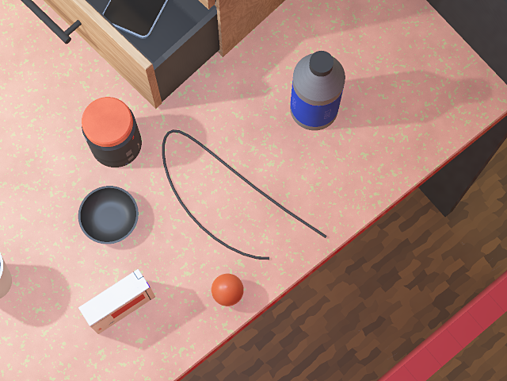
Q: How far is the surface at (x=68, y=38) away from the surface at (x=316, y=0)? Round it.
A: Somewhere around 0.4 metres.
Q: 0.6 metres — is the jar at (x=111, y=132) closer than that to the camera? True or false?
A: false
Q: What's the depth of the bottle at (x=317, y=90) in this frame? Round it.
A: The depth is 1.3 metres.
